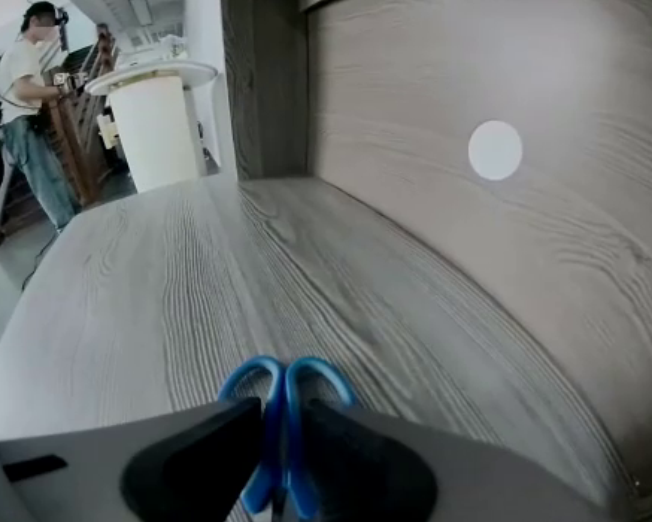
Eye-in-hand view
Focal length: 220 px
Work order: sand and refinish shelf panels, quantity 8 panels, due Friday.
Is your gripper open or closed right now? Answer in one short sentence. It is closed on what it is holding.
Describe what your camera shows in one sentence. A gripper with black fingertips holds blue-handled scissors over a grey wood-grain surface, with a person wearing a headset near a round white table in the background.
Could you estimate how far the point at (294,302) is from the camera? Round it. 16 cm
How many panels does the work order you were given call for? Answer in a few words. 8 panels
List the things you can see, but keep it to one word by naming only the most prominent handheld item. Scissors
